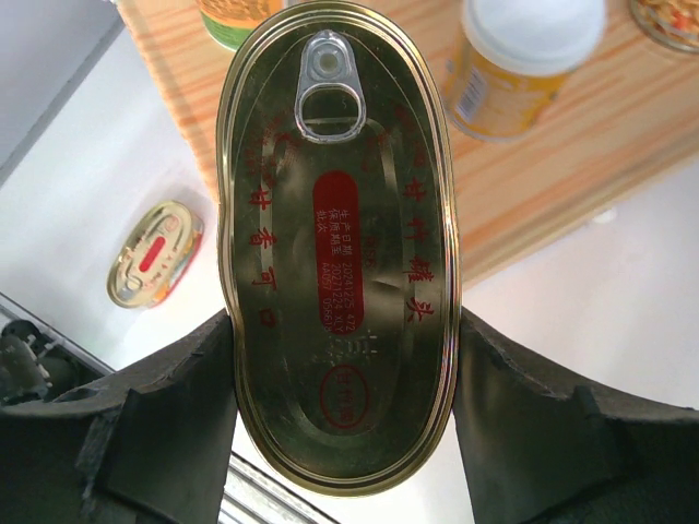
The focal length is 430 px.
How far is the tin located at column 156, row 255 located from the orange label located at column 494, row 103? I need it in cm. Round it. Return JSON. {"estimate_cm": 45}
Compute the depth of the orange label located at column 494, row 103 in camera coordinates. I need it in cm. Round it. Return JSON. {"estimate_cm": 23}
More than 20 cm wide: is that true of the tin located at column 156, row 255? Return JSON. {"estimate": false}
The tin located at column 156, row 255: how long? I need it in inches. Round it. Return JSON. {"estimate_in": 6}
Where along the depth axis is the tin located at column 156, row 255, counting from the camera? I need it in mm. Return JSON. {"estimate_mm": 535}
